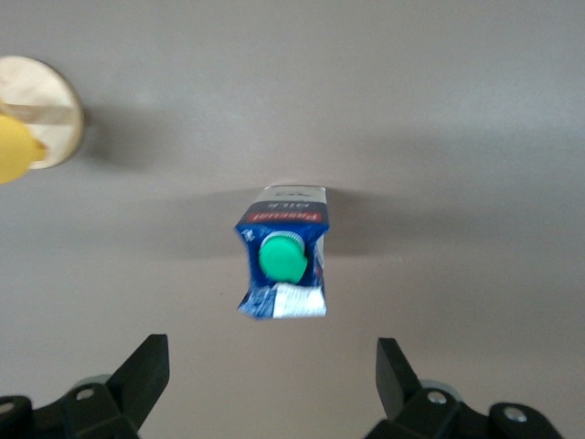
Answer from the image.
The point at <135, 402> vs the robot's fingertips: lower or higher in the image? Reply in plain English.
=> The point at <135, 402> is lower in the image.
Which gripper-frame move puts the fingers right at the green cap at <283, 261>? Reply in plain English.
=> 0.2 centimeters to the right, 2.7 centimeters up and 9.3 centimeters forward to get there.
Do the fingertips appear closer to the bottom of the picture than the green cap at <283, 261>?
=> Yes.
